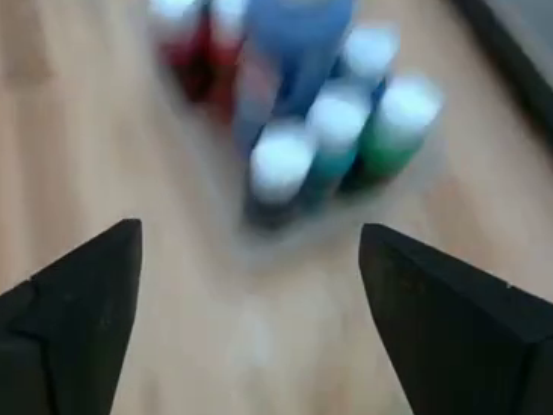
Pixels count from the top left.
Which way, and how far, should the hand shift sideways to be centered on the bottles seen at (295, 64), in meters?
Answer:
right: 0.029
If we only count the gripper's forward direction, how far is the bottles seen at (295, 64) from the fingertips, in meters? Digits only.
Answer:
0.130
